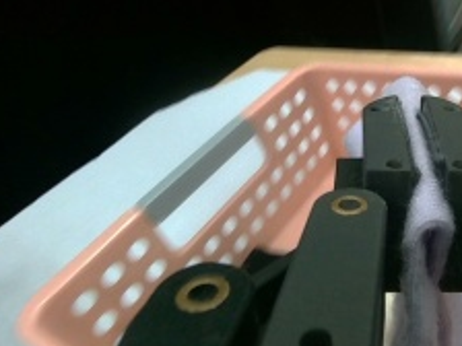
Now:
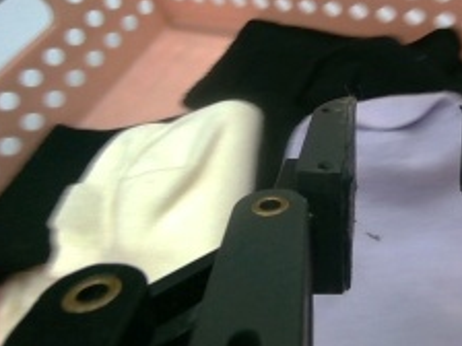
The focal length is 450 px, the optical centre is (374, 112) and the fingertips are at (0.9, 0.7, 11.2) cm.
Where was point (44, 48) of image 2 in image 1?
[257, 183]
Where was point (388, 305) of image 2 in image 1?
out of view
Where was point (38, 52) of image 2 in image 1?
[253, 186]
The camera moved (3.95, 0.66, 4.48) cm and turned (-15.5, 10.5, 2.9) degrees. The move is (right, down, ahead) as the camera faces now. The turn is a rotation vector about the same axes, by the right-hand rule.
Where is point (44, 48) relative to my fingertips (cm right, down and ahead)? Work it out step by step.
Same point in image 1: (257, 183)
Lens distortion: small
Corrected for the turn = (257, 183) rotated by (15.5, -10.5, -2.9) degrees = (165, 69)
Disparity in x = 165 - 44 = 121 px
Pixels from centre = 165 - 374 = -209 px
Depth = (focal length × move right - pixels from centre × move ahead) / disparity = (450 × 3.95 - (-209) × 4.48) / 121 = (1777.5 - (-936.32)) / 121 = 2713.82 / 121 = 22.4 cm
Right of the camera ≈ -16.6 cm
Down from the camera ≈ -3.3 cm
From the fingertips = (right, down, depth) - fingertips = (-16.6, -3.3, 22.4) - (0.9, 0.7, 11.2) = (-17.5, -4.0, 11.2) cm
Would the fingertips close on that exact spot? no
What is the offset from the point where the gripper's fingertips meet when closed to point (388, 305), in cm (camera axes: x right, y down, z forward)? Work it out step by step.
Same point in image 1: out of view, so can't triangulate
Depth by eye ≈ 14.8 cm
Right of the camera = (x - centre x) × depth / focal length = (388 - 374) × 14.8 / 450 = 0.5 cm
Down from the camera = (y - centre y) × depth / focal length = (305 - 112) × 14.8 / 450 = 6.3 cm
From the fingertips = (right, down, depth) - fingertips = (0.5, 6.3, 14.8) - (0.9, 0.7, 11.2) = (-0.4, 5.6, 3.6) cm
Would the fingertips close on that exact spot? no
